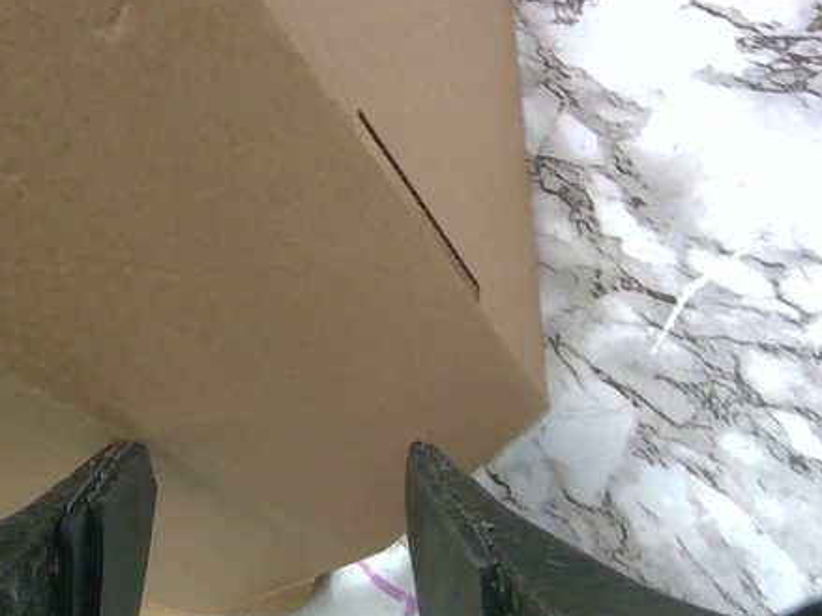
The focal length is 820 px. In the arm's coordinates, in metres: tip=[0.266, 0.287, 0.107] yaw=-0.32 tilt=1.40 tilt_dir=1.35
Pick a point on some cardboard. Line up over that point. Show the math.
Cardboard: at (115, 201)
Going straight down, the gripper lands at: (459, 570)
Error right in the picture ≈ 0.009 m (measured in the arm's xy plane; from this camera angle, the point appears left of the landing spot)
Error up in the picture ≈ 0.018 m
Picture right, in the arm's axes = (cos(yaw), sin(yaw)) = (cos(-0.32), sin(-0.32)) = (0.949, -0.315)
Picture up, in the arm's axes = (-sin(yaw), cos(yaw)) = (0.315, 0.949)
Move = error right * picture right + error up * picture up = 0.009 * (0.949, -0.315) + 0.018 * (0.315, 0.949) = (0.014, 0.014) m
New position = tip + move = (0.266, 0.287) + (0.014, 0.014) = (0.280, 0.301) m
Length of the move = sqrt(0.014^2 + 0.014^2) = 0.01980 m
Lined up already (within 0.02 m)? 0.01980 < 0.02, so yes
